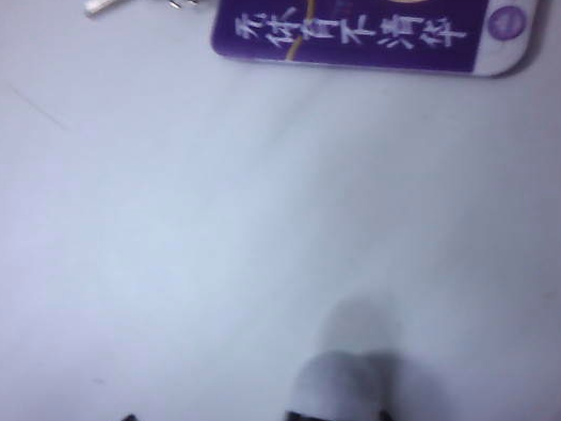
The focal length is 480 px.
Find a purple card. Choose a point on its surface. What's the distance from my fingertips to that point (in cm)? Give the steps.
Where the fingertips would meet: pixel (262, 419), depth ≈ 9.6 cm
Purple card: pixel (431, 23), depth ≈ 15.2 cm
Ahead = object depth − fingertip depth = 15.2 − 9.6 = 5.6 cm
Right of the fingertips ≈ 4.7 cm
Down from the fingertips ≈ -10.2 cm
Distance = √(ahead² + right² + down²) = √(5.6² + 4.7² + (-10.2)²) = 12.5 cm
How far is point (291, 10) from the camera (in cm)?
17.2
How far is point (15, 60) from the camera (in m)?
0.238
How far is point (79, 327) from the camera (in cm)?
19.8
